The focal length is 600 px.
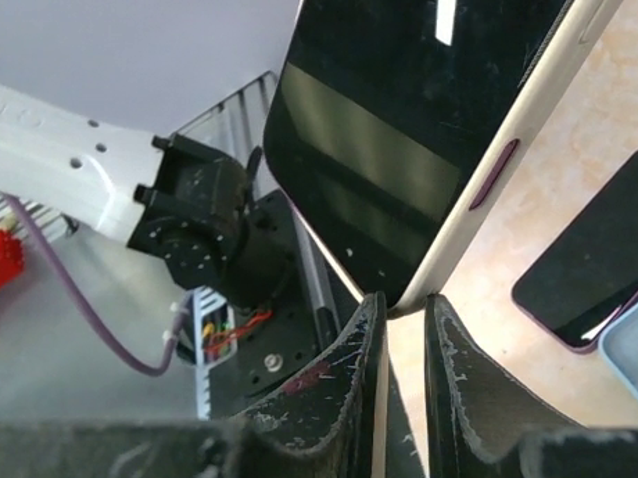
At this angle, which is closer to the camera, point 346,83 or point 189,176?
point 346,83

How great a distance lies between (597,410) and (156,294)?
0.438 meters

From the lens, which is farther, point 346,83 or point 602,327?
point 602,327

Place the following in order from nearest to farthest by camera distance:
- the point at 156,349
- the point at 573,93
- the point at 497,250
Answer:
the point at 497,250
the point at 573,93
the point at 156,349

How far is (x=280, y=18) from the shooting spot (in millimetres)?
696

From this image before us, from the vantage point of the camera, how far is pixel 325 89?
0.146m

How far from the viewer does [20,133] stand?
39.8cm

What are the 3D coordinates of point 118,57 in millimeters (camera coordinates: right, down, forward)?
(-216, -201, 702)

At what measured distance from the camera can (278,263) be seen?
1.671 feet

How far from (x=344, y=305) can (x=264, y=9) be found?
14.75 inches

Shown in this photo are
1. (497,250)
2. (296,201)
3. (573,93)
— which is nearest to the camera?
(296,201)

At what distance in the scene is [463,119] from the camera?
0.364 feet

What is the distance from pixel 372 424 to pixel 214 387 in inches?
17.15

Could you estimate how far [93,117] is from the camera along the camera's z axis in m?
0.751

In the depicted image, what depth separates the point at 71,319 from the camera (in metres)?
0.684

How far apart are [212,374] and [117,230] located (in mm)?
151

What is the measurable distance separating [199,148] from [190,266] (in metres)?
0.085

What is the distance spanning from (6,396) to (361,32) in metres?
0.662

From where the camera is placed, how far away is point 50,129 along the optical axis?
408mm

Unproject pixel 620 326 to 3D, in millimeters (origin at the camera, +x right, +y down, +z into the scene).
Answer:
(180, 53, 335)

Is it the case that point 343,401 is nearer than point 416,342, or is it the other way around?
point 343,401

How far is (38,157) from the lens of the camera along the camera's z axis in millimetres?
402

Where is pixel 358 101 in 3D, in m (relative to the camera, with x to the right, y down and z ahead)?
(0.009, -0.031, 0.136)
